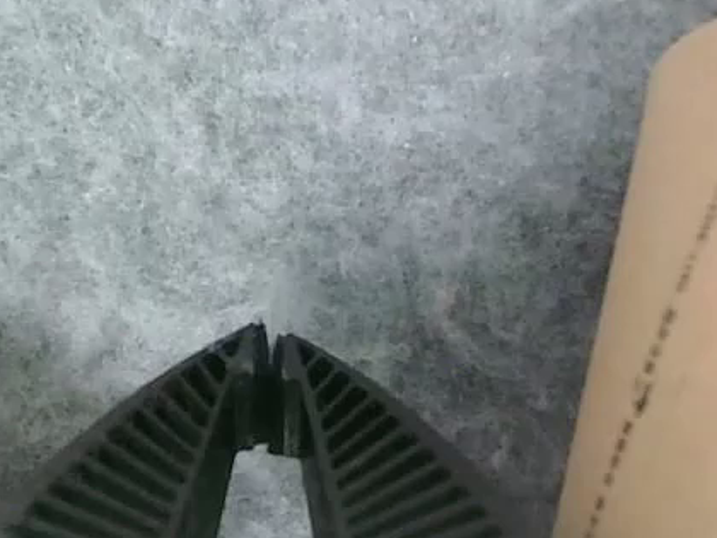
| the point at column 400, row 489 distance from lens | 9cm |
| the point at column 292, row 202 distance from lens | 14cm |
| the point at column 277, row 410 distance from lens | 13cm |
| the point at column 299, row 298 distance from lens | 14cm |
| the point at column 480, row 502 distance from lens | 9cm |
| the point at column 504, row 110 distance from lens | 14cm |
